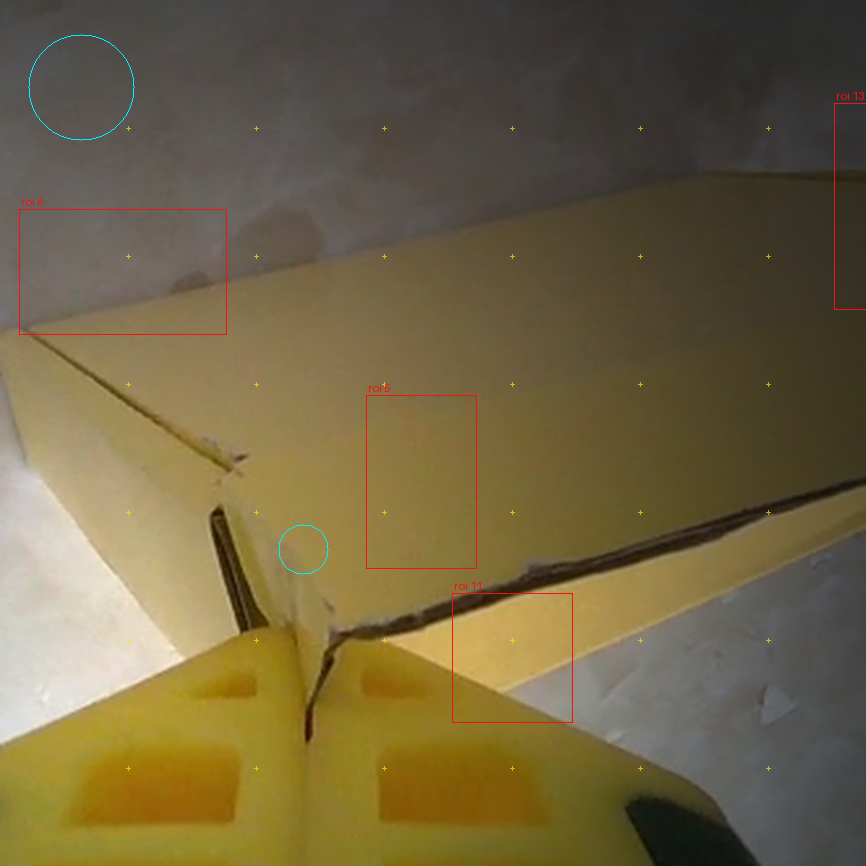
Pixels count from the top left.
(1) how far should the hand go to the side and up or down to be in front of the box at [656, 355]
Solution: Right 0.046 meters, up 0.008 meters
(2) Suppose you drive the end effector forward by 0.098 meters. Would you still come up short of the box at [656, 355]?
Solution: Nope
